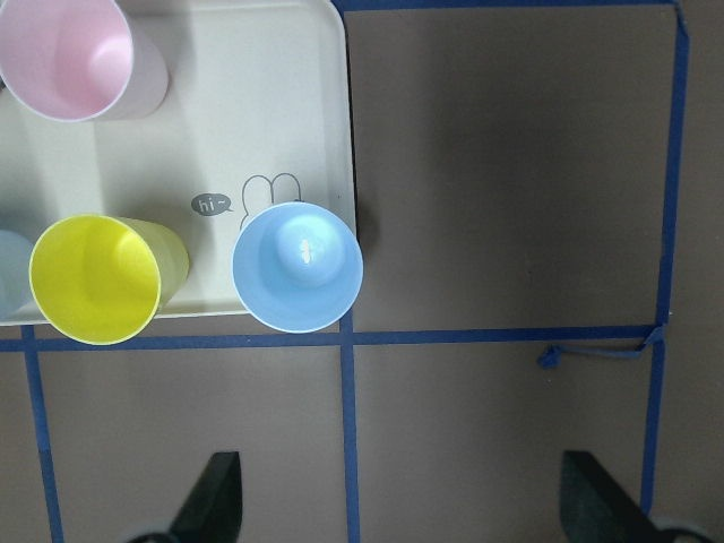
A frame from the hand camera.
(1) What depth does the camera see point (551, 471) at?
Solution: 42.0 centimetres
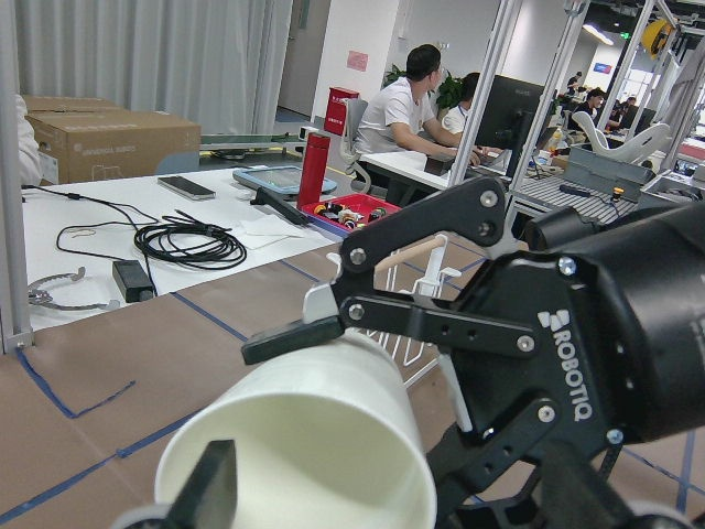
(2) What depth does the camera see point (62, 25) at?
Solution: 312.9 centimetres
